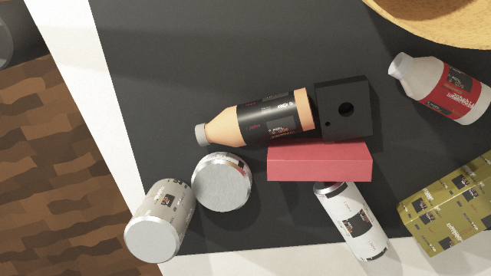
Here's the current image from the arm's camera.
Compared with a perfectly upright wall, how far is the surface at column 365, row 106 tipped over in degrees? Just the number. 90
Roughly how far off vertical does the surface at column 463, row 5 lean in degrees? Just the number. 11
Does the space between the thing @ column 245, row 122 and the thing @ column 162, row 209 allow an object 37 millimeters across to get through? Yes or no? Yes.
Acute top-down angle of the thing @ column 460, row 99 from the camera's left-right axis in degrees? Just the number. 26
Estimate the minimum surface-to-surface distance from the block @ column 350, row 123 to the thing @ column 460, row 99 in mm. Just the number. 24
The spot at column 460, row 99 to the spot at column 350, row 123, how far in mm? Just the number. 128
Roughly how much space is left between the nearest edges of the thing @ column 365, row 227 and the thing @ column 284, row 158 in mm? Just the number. 9
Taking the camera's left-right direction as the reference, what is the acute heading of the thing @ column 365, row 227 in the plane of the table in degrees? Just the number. 57
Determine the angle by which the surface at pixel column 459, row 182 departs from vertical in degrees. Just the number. 0
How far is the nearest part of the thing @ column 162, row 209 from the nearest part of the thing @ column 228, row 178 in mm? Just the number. 10
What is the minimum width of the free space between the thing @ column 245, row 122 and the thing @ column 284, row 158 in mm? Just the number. 10
